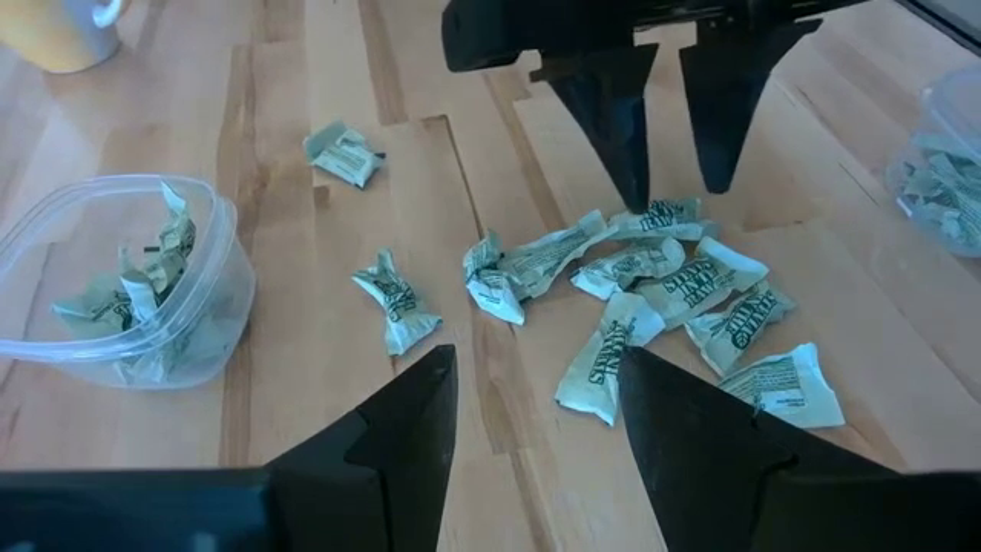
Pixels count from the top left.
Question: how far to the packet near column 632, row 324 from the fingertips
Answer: 0.118m

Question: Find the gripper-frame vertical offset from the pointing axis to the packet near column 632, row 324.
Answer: down by 0.036m

